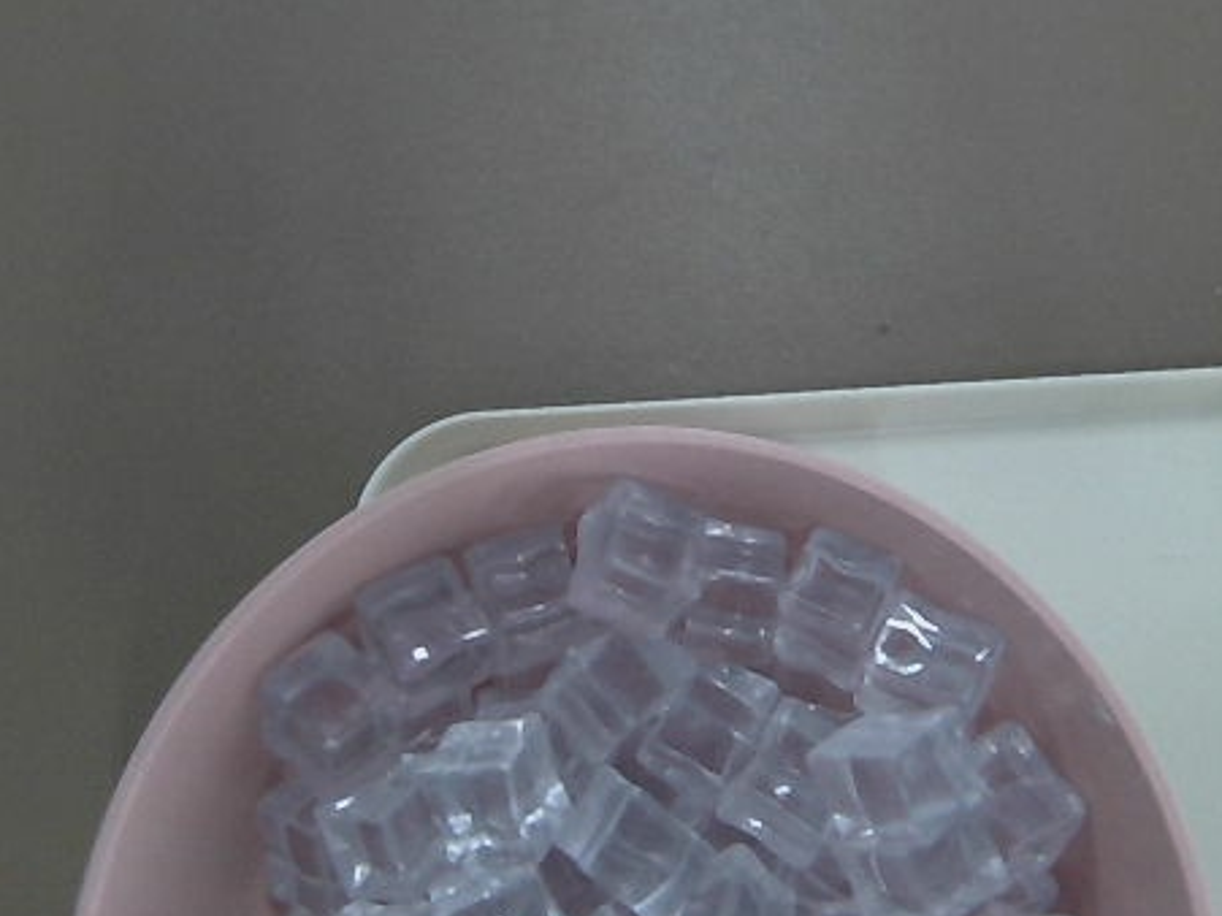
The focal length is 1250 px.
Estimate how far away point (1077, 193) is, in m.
0.37
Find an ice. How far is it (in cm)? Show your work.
Position in the image: (933, 659)
Edges: (870, 646), (986, 691)
Span in pixels = √((986 - 870)² + (691 - 646)²) = 124 px
Actual span ≈ 2.4 cm
Distance from the camera = focal length × actual span / span in pixels = 1250 × 2.4 / 124 = 24.2 cm
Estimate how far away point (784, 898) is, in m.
0.25
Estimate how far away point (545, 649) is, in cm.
26.4
